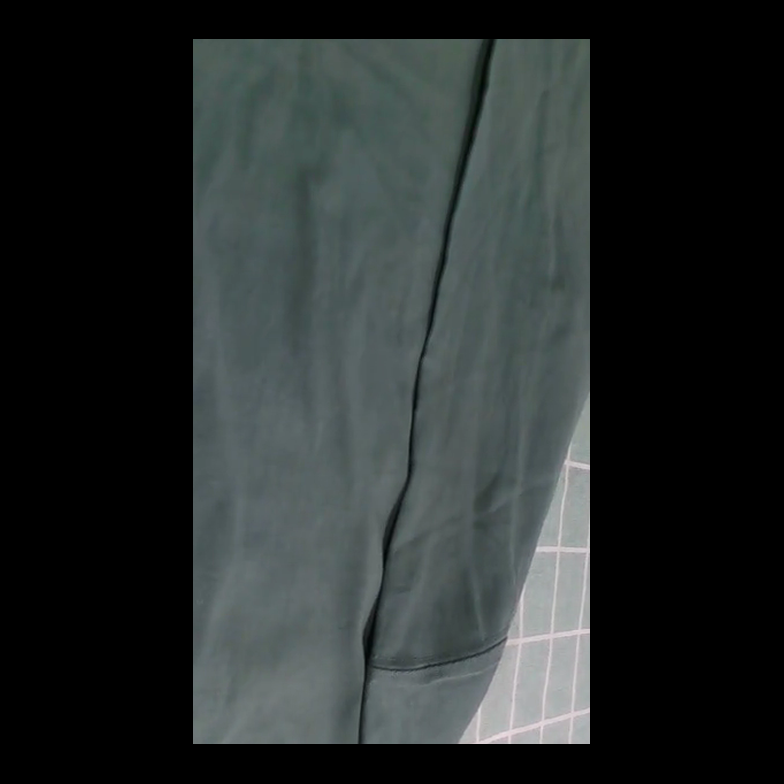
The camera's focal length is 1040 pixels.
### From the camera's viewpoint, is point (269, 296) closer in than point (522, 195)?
Yes

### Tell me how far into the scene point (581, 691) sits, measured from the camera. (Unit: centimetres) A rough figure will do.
Looks like 62 cm.

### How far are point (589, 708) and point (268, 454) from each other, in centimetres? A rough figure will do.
36 cm or so.

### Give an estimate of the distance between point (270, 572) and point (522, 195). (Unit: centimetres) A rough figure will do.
About 24 cm.

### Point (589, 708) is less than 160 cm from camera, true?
Yes

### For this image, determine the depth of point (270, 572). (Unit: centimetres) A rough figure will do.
Around 37 cm.

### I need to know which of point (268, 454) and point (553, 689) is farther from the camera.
The farther one is point (553, 689).

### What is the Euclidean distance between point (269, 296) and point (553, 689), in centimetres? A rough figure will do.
They're about 33 cm apart.

